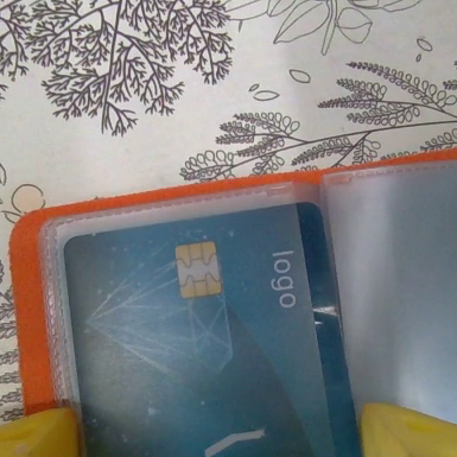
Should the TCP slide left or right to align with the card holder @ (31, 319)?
left

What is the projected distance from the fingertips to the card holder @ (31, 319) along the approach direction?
about 1.4 centimeters

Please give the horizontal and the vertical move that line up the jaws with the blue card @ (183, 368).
left: 0.7 centimeters, then up: 1.1 centimeters

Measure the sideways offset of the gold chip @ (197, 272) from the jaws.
left: 0.5 centimeters

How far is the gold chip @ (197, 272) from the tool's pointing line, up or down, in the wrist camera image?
up: 2.8 centimeters

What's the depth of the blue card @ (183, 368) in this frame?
about 9.3 centimeters

